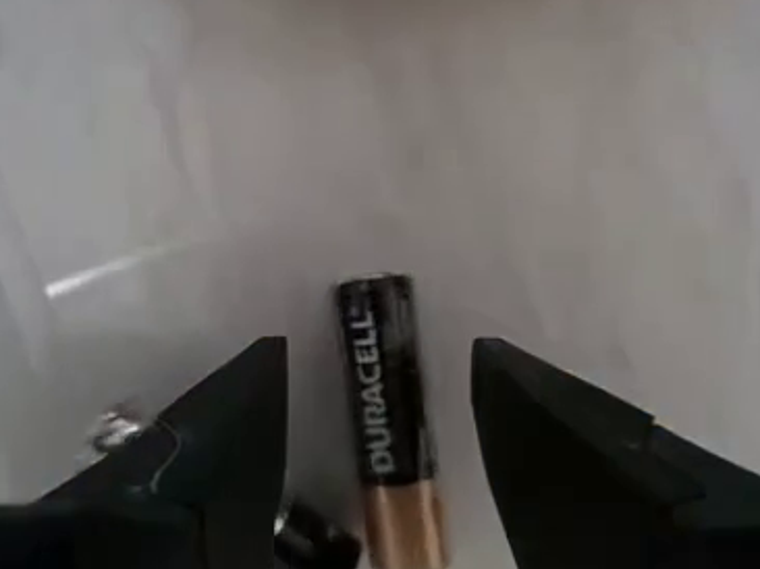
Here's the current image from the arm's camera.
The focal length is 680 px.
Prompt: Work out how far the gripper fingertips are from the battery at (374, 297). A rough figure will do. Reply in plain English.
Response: 0.01 metres, roughly.

